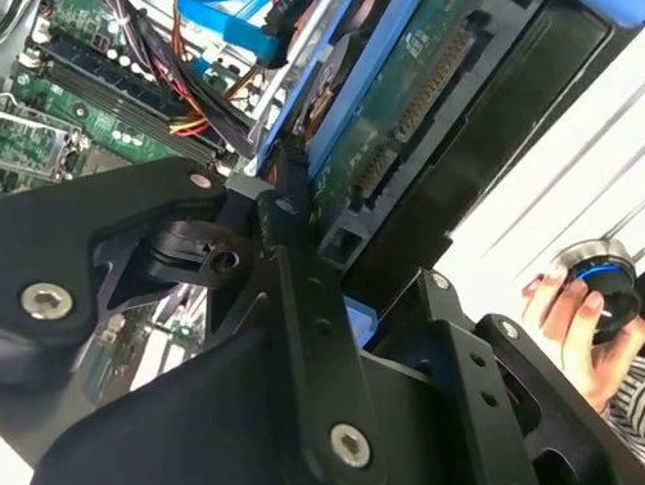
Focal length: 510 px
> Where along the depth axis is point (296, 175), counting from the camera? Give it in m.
Depth: 0.142 meters.
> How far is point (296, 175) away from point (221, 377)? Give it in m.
Close to 0.080 meters.
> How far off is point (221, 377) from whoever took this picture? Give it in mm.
It's roughly 72 millimeters from the lens.
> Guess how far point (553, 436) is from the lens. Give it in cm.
About 10.0 centimeters from the camera.
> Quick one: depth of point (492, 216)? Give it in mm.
I'd estimate 442 millimeters.
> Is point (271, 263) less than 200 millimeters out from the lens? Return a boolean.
true
